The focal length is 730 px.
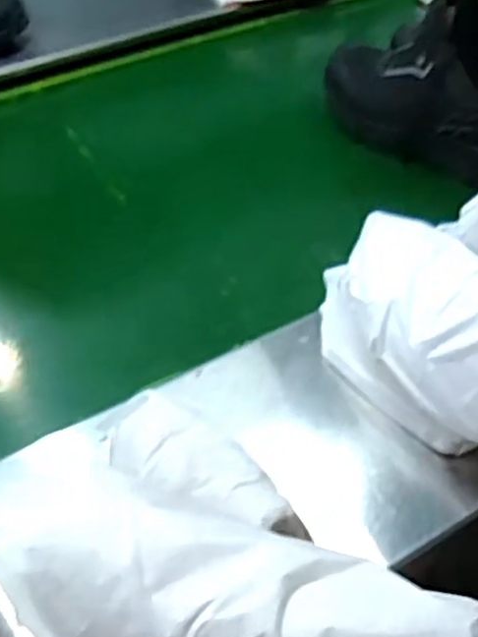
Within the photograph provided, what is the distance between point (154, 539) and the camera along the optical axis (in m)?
0.278

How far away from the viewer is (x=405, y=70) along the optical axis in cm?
79.8

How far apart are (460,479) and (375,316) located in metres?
0.138

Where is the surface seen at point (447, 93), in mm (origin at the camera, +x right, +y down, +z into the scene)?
(220, -233, 777)

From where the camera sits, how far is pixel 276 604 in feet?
0.832

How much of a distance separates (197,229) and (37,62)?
40.8 cm

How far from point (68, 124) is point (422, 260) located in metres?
0.538

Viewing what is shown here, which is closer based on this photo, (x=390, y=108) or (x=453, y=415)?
(x=453, y=415)

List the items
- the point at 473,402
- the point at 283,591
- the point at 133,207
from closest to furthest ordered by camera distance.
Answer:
the point at 283,591, the point at 473,402, the point at 133,207

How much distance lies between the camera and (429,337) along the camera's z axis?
0.501 metres

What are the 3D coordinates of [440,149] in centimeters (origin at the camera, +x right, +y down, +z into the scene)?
(22.2, -18.3, 80.6)

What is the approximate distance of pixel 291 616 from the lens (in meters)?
0.251

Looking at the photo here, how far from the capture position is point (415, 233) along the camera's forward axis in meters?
0.584

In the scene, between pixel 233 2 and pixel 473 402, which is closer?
pixel 473 402

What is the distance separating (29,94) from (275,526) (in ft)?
2.403

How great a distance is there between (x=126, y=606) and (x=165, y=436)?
0.253 m

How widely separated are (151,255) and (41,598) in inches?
19.96

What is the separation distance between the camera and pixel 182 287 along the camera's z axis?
0.717m

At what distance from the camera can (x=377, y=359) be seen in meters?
0.544

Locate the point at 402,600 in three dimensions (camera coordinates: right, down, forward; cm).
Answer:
(5.8, 10.1, 24.8)

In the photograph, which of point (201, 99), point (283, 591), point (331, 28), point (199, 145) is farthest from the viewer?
point (331, 28)

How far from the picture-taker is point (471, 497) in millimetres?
511

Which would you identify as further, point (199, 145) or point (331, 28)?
point (331, 28)
